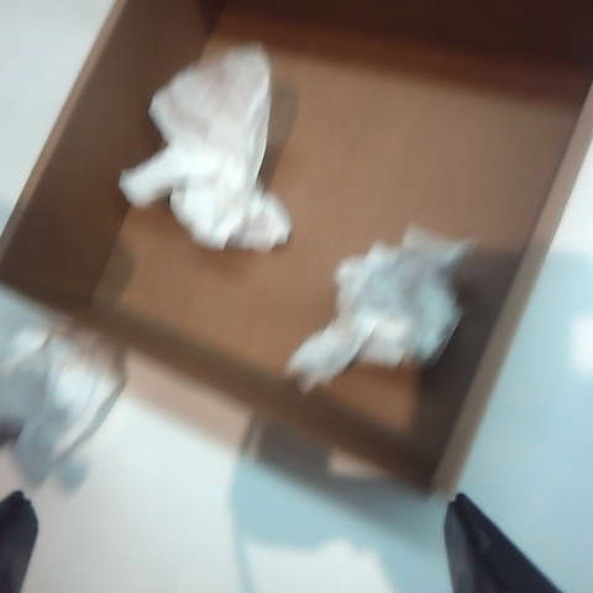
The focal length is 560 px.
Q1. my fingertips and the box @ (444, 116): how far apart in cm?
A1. 20.6cm

